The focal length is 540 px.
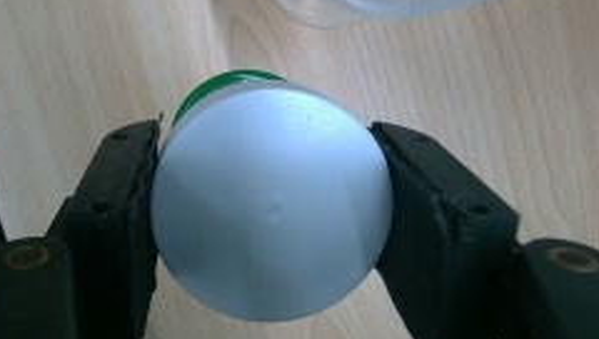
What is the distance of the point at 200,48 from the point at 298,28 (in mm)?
46

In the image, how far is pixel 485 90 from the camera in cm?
27.3

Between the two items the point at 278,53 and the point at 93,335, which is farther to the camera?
the point at 278,53

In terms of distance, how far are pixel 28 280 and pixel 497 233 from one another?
0.190 ft

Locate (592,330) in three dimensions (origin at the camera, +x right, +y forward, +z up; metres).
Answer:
(0.029, 0.061, -0.016)

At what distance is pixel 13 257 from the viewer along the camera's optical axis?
0.211ft

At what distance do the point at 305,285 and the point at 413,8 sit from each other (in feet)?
0.662

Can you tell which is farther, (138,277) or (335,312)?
(335,312)

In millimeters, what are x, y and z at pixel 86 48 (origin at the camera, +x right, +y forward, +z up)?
(-98, 236, 56)

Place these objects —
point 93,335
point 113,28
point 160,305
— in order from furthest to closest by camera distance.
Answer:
point 160,305, point 113,28, point 93,335

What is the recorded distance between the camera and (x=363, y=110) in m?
0.264

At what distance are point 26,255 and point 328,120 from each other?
4.7 cm

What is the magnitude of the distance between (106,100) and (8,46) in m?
0.051

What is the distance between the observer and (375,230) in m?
0.089

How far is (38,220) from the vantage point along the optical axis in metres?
0.246

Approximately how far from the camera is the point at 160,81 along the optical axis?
0.803 feet

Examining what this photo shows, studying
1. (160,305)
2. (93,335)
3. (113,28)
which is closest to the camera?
(93,335)

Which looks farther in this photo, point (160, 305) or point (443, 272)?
point (160, 305)

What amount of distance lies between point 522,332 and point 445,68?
0.691ft

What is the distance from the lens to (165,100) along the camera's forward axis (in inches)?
9.72

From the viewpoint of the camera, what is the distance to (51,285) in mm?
60

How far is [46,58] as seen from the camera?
0.767ft

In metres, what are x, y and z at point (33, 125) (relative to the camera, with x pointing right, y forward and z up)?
(-0.124, 0.238, 0.020)
